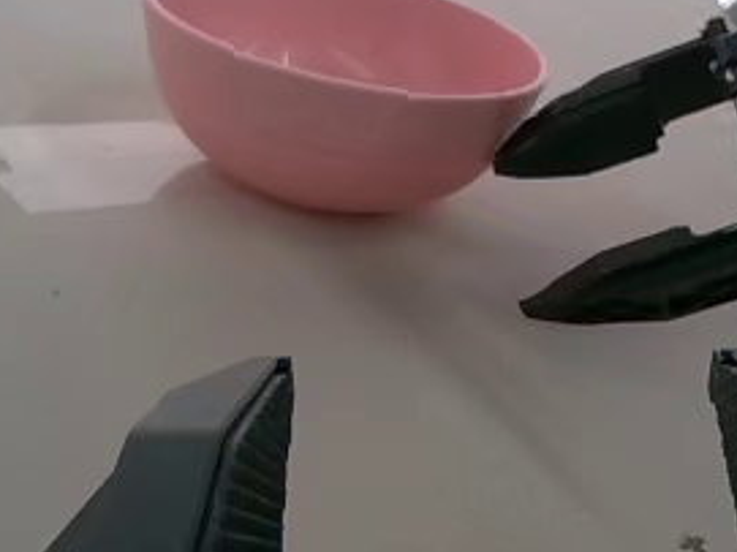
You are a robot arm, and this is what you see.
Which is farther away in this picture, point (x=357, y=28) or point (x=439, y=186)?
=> Point (x=357, y=28).
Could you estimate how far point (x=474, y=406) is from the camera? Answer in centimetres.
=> 28.7 cm.
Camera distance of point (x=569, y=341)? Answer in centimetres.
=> 32.6 cm.
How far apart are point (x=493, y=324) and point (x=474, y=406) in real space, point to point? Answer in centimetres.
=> 4.4 cm.
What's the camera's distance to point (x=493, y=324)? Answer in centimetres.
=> 32.6 cm.
